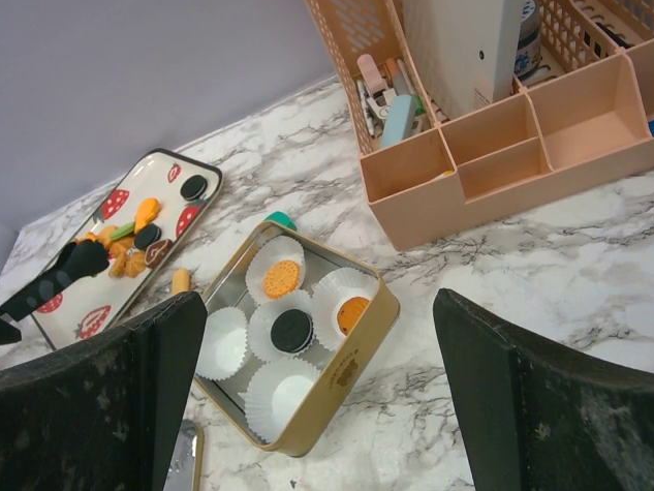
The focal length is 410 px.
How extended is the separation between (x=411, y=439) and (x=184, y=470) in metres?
0.235

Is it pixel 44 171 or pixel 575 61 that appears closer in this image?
pixel 575 61

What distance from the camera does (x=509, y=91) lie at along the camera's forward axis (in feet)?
1.237

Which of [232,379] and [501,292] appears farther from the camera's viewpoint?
[232,379]

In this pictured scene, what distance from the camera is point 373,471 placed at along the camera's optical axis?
0.334 metres

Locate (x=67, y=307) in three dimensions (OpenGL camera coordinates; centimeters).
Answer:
(-41.2, -9.9, -64.1)

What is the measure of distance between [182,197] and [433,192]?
17.52 inches

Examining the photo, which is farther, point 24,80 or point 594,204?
point 24,80

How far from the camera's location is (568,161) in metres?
0.380

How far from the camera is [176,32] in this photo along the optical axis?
1.974 ft

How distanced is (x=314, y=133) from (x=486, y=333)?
548 millimetres

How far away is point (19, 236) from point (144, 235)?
43.7cm

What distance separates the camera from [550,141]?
1.303ft

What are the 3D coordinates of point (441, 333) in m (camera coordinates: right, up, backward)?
(0.040, -0.030, -0.140)

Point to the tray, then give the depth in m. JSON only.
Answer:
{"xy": [81, 307], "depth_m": 0.624}

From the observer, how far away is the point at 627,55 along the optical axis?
33.6 cm

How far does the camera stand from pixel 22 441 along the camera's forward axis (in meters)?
0.064

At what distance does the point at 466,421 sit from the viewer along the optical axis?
11.3 cm
